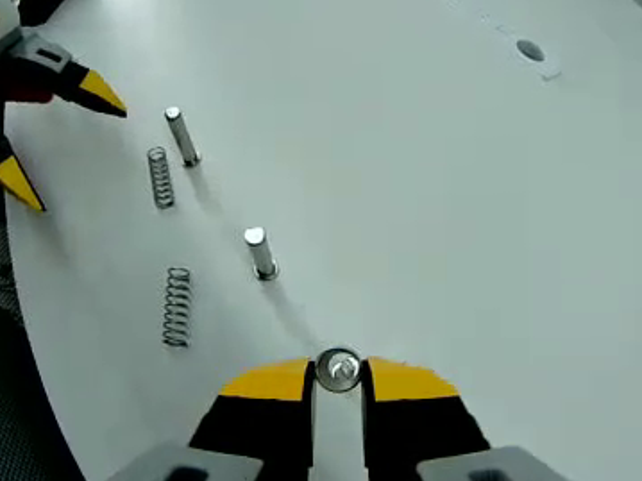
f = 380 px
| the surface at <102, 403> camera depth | 212 mm |
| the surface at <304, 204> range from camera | 277 mm |
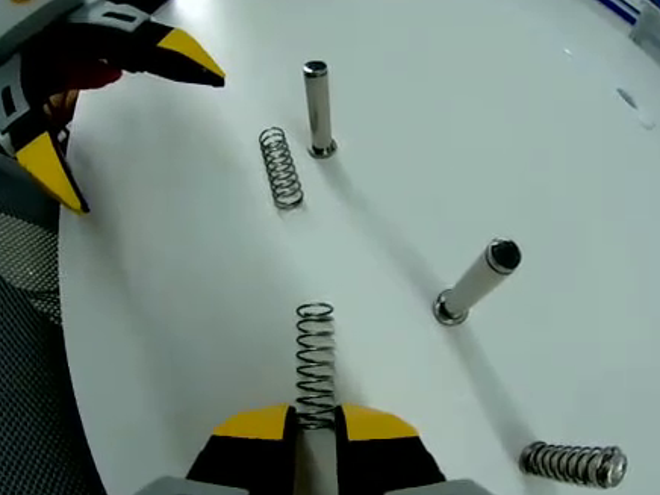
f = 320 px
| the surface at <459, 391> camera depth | 120 mm |
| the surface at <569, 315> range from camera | 131 mm |
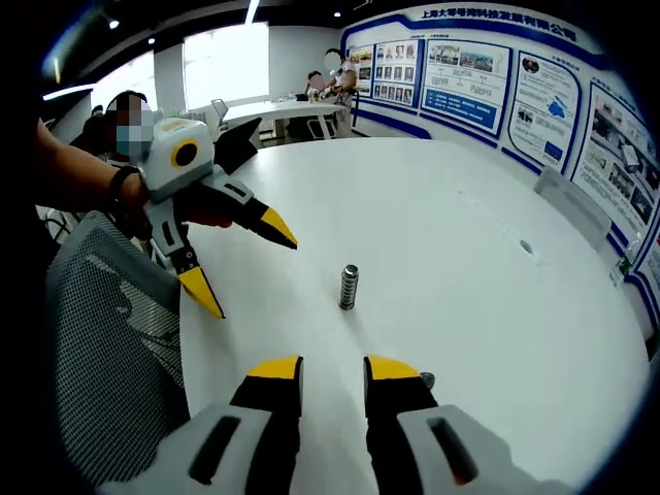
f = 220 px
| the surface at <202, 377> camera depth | 160 mm |
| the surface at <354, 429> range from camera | 139 mm |
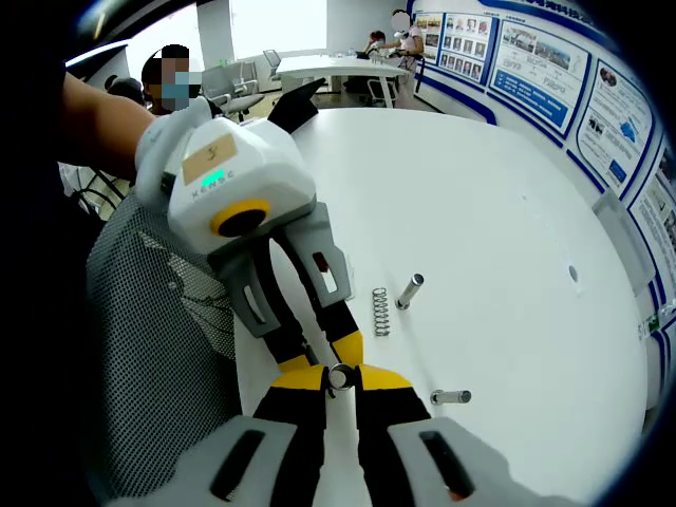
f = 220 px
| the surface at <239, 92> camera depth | 2214 mm |
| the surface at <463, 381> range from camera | 191 mm |
